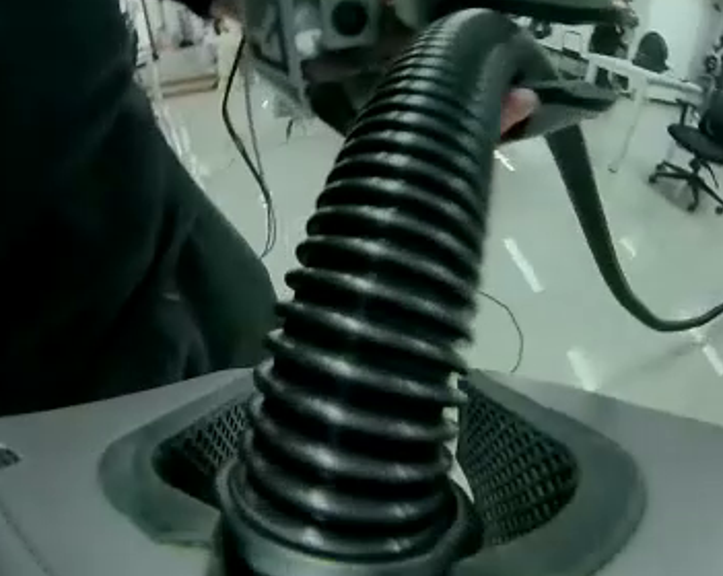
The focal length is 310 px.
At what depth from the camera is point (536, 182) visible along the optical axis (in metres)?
1.77

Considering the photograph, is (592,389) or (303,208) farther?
(303,208)

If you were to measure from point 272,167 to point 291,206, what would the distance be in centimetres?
48.9

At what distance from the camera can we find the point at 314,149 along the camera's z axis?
6.683ft

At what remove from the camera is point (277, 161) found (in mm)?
1915

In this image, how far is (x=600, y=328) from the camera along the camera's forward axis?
109.0 centimetres

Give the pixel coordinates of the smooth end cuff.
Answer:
[330,560]

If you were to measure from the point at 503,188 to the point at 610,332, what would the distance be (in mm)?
1028

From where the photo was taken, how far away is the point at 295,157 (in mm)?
1948

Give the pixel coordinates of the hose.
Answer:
(390,254)

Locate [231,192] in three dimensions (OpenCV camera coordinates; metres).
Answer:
(-0.762, -0.536, 1.678)

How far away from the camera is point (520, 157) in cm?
198.6

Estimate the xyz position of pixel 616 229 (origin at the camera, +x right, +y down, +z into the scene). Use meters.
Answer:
(1.452, -0.268, 1.464)

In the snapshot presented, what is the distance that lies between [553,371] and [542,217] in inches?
36.25

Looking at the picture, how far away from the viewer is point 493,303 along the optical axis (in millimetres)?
1193

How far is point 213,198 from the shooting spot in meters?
1.63

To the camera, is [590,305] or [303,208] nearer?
[590,305]

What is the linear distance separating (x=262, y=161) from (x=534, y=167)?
1.89 m
